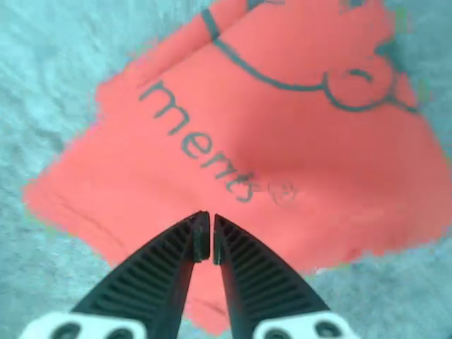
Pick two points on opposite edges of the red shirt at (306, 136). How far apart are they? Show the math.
True span ≈ 17.9 cm
Edges: (82, 136), (433, 136)
Span in the image = 433 - 82 = 351 px
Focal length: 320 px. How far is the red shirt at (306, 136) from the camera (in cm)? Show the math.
Depth = focal length · true span / span in the image = 320 · 17.9 / 351 = 16.3 cm
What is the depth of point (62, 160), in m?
0.17
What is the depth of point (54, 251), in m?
0.20
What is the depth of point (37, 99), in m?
0.16
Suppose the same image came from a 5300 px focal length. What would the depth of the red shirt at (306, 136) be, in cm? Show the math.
Depth = focal length · true span / span in the image = 5300 · 17.9 / 351 = 270.3 cm
